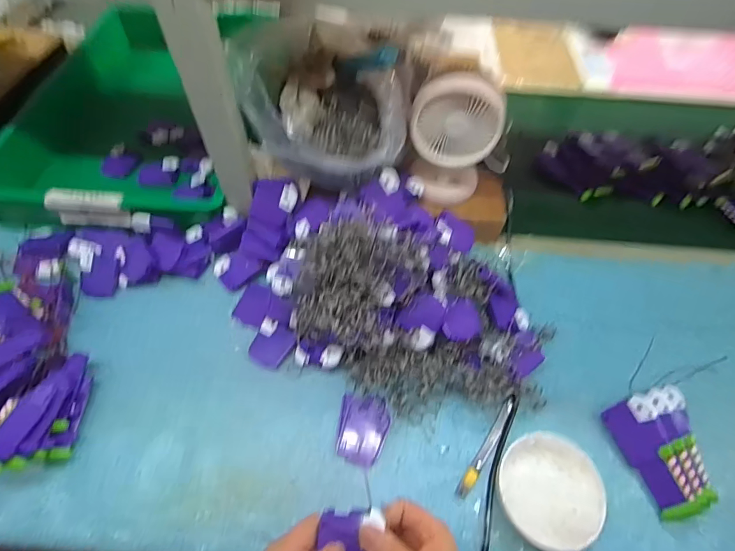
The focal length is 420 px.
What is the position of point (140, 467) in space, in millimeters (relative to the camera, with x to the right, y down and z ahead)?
(-251, 213, 463)

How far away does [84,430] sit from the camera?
1.584ft

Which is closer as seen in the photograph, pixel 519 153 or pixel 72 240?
pixel 72 240

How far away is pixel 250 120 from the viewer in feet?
1.646

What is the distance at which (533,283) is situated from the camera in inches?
23.45

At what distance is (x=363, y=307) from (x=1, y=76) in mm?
814

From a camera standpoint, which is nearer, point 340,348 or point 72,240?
point 340,348

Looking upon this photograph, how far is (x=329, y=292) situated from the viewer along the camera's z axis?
47.3 centimetres

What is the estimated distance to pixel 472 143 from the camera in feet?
1.684

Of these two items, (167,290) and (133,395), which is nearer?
(133,395)

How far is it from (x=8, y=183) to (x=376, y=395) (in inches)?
25.18

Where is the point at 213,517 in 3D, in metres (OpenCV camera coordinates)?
(-0.160, 0.251, 0.434)

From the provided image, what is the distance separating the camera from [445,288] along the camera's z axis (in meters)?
0.519

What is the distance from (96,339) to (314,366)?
0.934 ft

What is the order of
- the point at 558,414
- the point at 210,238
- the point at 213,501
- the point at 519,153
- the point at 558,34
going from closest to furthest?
the point at 213,501
the point at 558,414
the point at 210,238
the point at 519,153
the point at 558,34

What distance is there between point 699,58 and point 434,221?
826mm

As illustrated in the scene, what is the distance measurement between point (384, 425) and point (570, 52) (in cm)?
92.5

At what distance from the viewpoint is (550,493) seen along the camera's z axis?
42.9 cm

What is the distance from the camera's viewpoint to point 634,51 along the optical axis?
953 millimetres

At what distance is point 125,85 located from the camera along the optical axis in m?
0.847

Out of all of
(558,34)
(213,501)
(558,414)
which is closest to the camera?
(213,501)

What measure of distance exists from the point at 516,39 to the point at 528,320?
78.5 centimetres

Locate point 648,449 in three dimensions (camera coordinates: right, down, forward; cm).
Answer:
(30.9, 19.1, 45.7)
